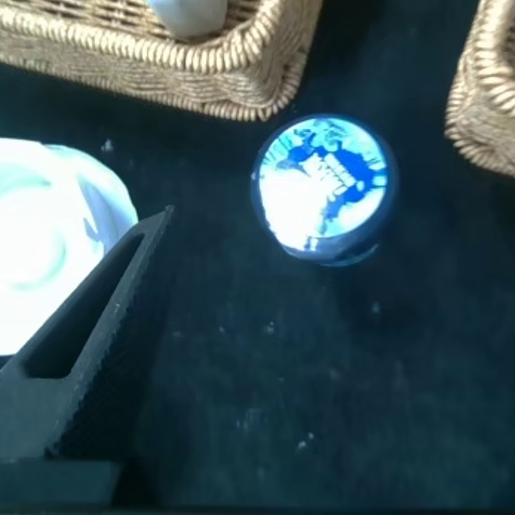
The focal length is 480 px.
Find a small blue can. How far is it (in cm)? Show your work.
Location: (325, 187)
Endpoints: (299, 257), (345, 119)
Size in pixels = sqrt((345 - 299)^2 + (257 - 119)^2) = 145 px
Real size ≈ 4.6 cm
Depth = focal length * real size / size in pixels = 480 * 4.6 / 145 = 15.2 cm
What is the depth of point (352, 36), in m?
0.235
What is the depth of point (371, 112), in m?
0.230
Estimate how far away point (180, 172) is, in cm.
24.0
